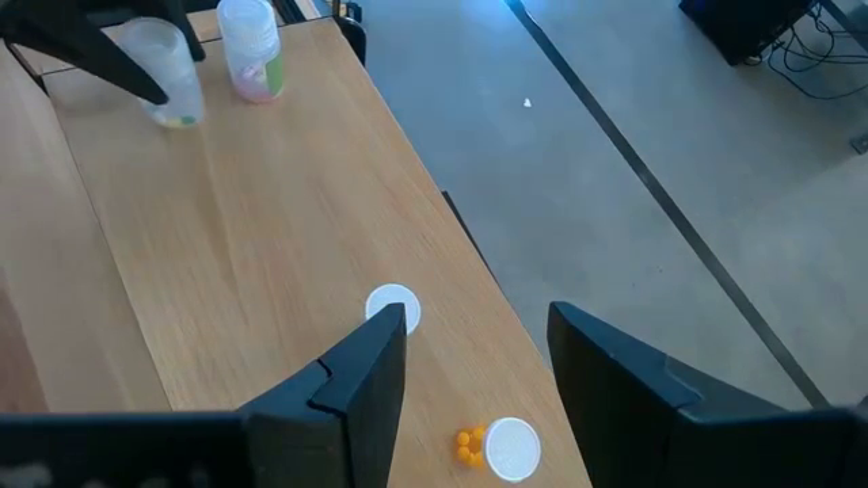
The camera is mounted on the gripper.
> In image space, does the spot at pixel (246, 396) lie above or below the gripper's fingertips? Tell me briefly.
The spot at pixel (246, 396) appears below the gripper's fingertips in the photo.
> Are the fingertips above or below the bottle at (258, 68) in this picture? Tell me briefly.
The fingertips appear below the bottle at (258, 68) in the picture.
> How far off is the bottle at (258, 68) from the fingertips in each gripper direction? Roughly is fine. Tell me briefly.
Travel 133 mm to the left, 63 mm up and 213 mm forward.
